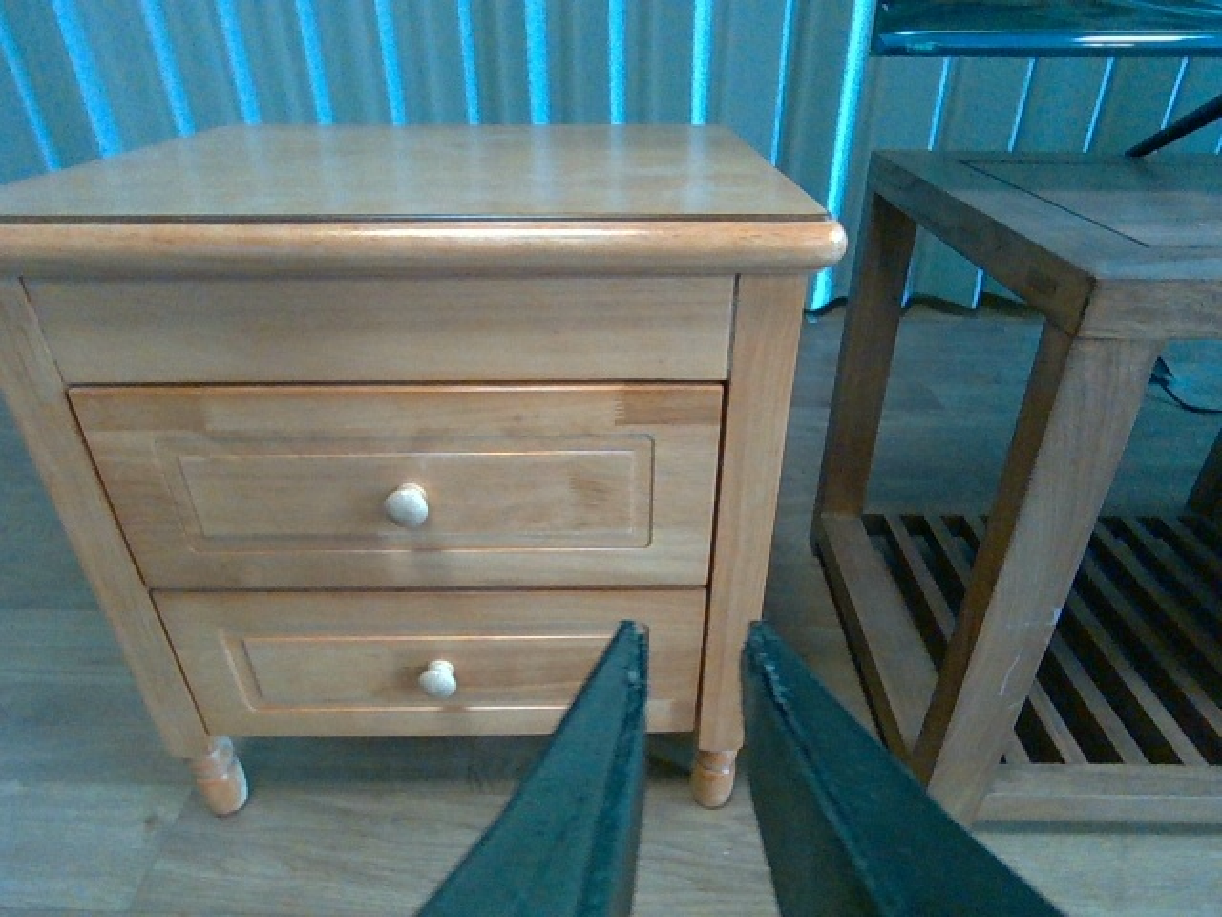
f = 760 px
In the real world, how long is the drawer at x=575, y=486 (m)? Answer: Roughly 0.369 meters.
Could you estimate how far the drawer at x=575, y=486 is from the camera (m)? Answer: The depth is 0.462 meters.
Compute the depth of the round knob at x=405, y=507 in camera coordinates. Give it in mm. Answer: About 445 millimeters from the camera.
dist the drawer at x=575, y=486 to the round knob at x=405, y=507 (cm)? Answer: It's about 10.1 centimeters.
